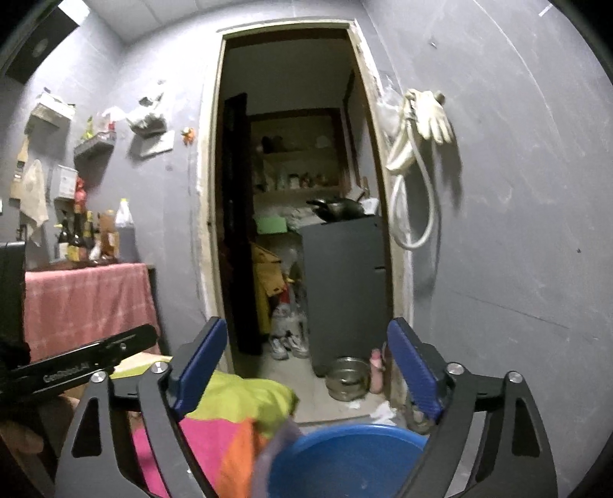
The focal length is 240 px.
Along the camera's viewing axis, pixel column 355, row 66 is 85.9 centimetres out.
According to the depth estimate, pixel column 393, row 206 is 66.7 centimetres from the camera.
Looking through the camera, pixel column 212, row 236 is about 82.6 centimetres away.
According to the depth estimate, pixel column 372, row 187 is 155.1 centimetres from the camera.
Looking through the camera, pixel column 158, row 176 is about 78.1 centimetres away.
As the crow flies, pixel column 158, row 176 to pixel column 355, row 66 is 104.2 centimetres.
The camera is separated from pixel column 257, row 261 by 174.2 centimetres.
